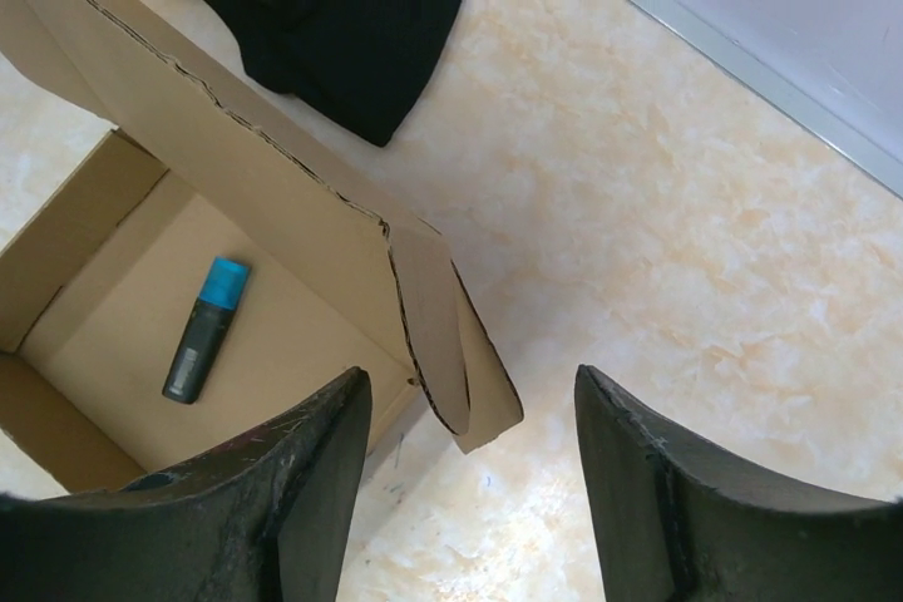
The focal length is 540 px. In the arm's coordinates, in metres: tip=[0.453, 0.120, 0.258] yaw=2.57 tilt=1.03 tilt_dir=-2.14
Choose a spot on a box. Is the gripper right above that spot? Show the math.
Box: pixel (182, 195)
Spot straight below the gripper: (479, 386)
Offset right in the image ≈ -0.224 m
Offset up in the image ≈ 0.141 m
Image right, in the arm's axes = (cos(yaw), sin(yaw)) = (cos(2.57), sin(2.57)) = (-0.841, 0.541)
Image up, in the arm's axes = (-sin(yaw), cos(yaw)) = (-0.541, -0.841)
Move = offset right * image right + offset up * image up = -0.224 * (-0.841, 0.541) + 0.141 * (-0.541, -0.841) = (0.112, -0.240) m
Target = tip + move = (0.453, 0.120) + (0.112, -0.240) = (0.565, -0.120) m
Distance to move = sqrt(0.112^2 + (-0.240)^2) = 0.265 m
Lined up (within 0.02 m)? 0.265 >= 0.02, so no
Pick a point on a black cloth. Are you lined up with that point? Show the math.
Black cloth: pixel (344, 53)
Spot straight below the gripper: (479, 386)
Offset right in the image ≈ -0.101 m
Offset up in the image ≈ 0.246 m
Image right, in the arm's axes = (cos(yaw), sin(yaw)) = (cos(2.57), sin(2.57)) = (-0.841, 0.541)
Image up, in the arm's axes = (-sin(yaw), cos(yaw)) = (-0.541, -0.841)
Move = offset right * image right + offset up * image up = -0.101 * (-0.841, 0.541) + 0.246 * (-0.541, -0.841) = (-0.048, -0.262) m
Target = tip + move = (0.453, 0.120) + (-0.048, -0.262) = (0.405, -0.142) m
Distance to move = sqrt((-0.048)^2 + (-0.262)^2) = 0.266 m
Lined up (within 0.02 m)? 0.266 >= 0.02, so no
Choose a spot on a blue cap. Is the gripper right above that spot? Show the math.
Blue cap: pixel (222, 287)
Spot straight below the gripper: (479, 386)
Offset right in the image ≈ -0.180 m
Offset up in the image ≈ 0.067 m
Image right, in the arm's axes = (cos(yaw), sin(yaw)) = (cos(2.57), sin(2.57)) = (-0.841, 0.541)
Image up, in the arm's axes = (-sin(yaw), cos(yaw)) = (-0.541, -0.841)
Move = offset right * image right + offset up * image up = -0.180 * (-0.841, 0.541) + 0.067 * (-0.541, -0.841) = (0.115, -0.154) m
Target = tip + move = (0.453, 0.120) + (0.115, -0.154) = (0.568, -0.034) m
Distance to move = sqrt(0.115^2 + (-0.154)^2) = 0.192 m
Lined up (within 0.02 m)? 0.192 >= 0.02, so no
